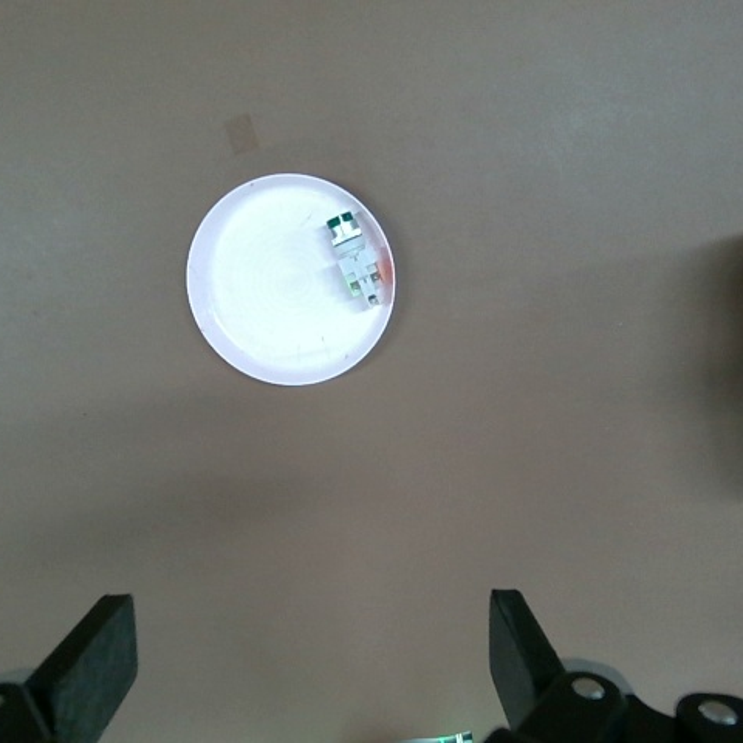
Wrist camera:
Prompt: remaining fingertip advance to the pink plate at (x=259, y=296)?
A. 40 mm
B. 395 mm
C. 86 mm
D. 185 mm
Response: B. 395 mm

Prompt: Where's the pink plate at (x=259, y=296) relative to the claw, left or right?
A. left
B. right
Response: A. left

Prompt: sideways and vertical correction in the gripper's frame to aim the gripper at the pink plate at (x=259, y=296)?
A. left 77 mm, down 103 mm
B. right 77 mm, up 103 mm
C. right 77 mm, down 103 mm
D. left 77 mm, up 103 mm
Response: D. left 77 mm, up 103 mm

